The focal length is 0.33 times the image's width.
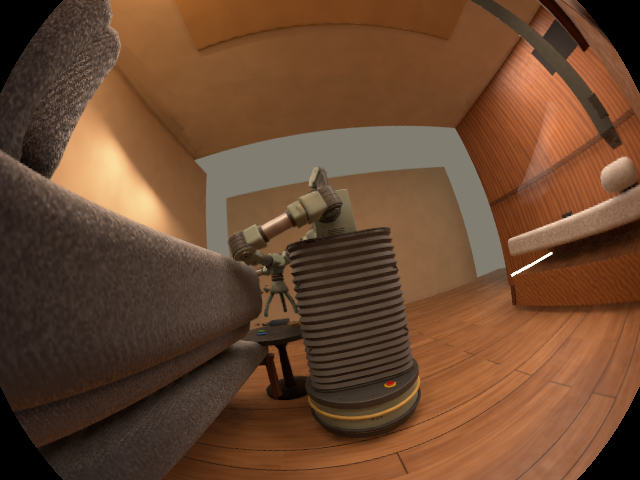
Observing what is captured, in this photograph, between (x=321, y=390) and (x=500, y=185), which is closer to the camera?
(x=321, y=390)

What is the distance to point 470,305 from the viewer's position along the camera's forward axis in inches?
85.02

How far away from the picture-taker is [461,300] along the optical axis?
2.582 metres

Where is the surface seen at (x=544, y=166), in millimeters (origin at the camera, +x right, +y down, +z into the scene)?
(2653, -869, 1373)

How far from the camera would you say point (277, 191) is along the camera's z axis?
416.3cm

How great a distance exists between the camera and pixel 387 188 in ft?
13.748

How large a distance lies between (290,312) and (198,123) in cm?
333.9

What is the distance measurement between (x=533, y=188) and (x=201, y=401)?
11.262ft

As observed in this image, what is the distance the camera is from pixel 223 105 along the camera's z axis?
1905 mm

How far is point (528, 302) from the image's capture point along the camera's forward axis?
118.2 cm

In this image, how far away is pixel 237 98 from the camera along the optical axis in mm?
1871

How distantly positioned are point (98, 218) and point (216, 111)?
8.039 ft

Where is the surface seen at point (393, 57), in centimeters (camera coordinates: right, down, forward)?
(78.8, -195.6, 158.1)

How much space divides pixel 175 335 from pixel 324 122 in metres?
2.909

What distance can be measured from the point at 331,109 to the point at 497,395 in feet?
10.076

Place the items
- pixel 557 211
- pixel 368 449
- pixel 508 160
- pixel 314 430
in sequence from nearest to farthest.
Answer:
pixel 368 449 → pixel 314 430 → pixel 557 211 → pixel 508 160

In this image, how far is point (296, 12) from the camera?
1005 millimetres

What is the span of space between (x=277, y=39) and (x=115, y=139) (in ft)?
5.559

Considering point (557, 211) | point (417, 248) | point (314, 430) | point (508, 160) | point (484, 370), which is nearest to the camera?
point (314, 430)

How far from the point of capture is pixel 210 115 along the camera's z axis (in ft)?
6.508

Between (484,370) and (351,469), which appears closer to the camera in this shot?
(351,469)

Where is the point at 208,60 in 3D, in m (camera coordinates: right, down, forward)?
(-1.042, -1.678, 1.278)
